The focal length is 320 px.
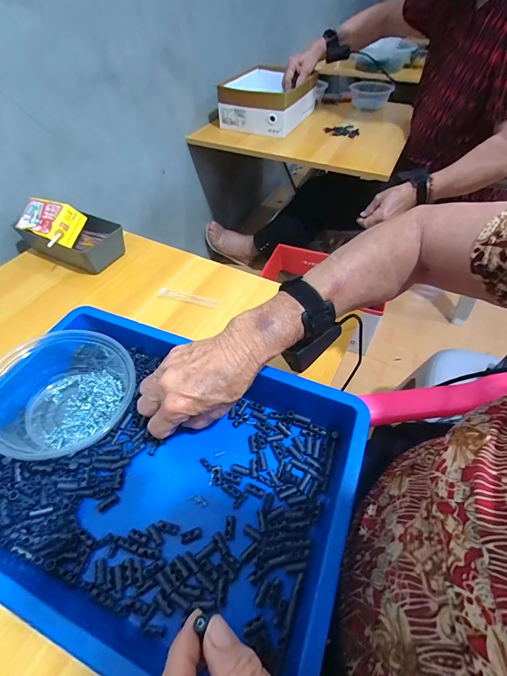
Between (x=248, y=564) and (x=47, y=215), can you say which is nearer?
(x=248, y=564)

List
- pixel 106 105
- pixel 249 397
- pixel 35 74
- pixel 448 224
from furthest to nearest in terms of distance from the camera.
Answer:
pixel 106 105, pixel 35 74, pixel 249 397, pixel 448 224

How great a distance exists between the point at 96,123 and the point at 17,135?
165 millimetres

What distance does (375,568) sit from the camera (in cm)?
28.4

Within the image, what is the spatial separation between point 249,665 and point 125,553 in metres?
0.160

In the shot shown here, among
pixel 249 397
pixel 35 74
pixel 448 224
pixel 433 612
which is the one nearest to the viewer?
pixel 433 612

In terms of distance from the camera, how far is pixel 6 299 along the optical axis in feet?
1.702

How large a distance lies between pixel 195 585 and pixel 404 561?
174 millimetres

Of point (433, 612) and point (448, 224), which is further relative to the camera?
point (448, 224)

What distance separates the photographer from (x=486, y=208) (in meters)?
0.262

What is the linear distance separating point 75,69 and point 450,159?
2.867 ft

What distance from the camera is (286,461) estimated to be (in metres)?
0.333

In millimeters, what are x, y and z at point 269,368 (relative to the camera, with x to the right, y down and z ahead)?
(17, 31, 336)

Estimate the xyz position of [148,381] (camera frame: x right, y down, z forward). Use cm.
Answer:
(-10.6, 4.3, 32.4)

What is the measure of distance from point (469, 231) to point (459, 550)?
244mm

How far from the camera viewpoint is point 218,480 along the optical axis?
0.324 meters

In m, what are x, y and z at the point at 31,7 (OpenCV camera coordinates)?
(-0.345, -0.515, 0.476)

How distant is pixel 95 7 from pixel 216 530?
33.71 inches

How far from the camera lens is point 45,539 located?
0.288 m

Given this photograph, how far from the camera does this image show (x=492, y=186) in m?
0.717

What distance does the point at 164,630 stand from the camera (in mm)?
252

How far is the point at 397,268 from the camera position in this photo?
297 mm
